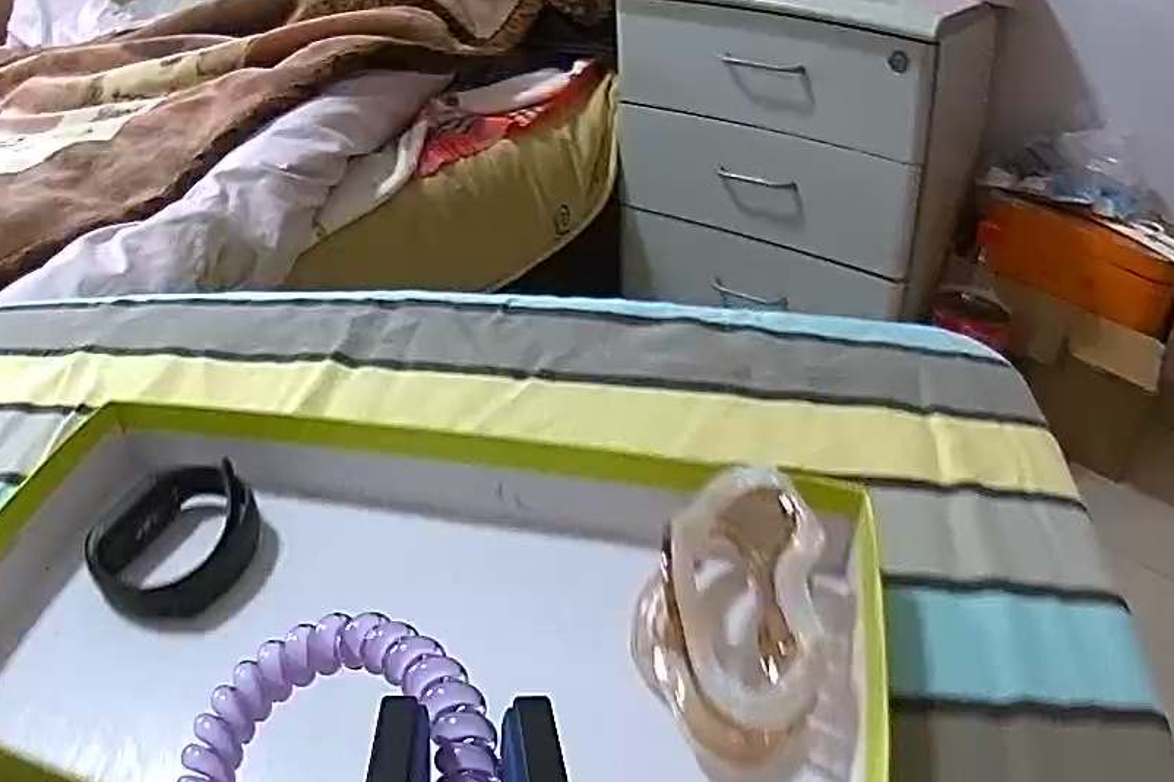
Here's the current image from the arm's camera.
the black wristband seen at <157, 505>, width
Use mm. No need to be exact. about 60 mm
